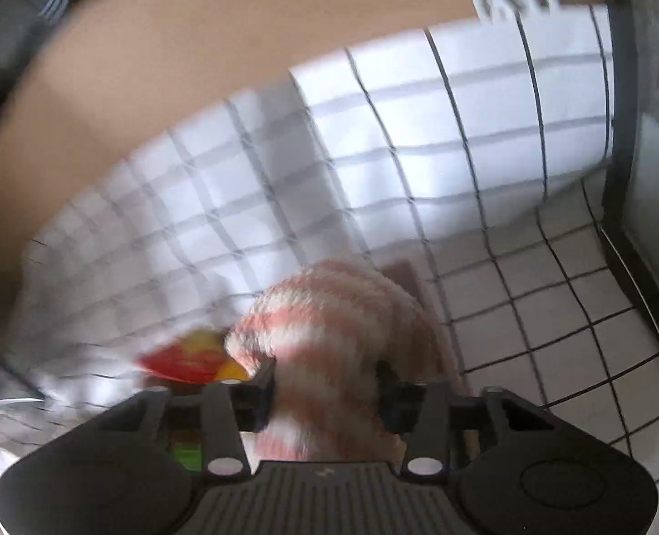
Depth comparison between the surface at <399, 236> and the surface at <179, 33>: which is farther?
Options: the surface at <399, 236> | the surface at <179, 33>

the surface at <399, 236>

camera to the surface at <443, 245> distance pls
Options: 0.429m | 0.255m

0.255m

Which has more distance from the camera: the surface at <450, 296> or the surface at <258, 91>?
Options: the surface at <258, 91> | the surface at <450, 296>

the surface at <450, 296>

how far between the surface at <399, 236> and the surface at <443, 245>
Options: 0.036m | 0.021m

0.036m

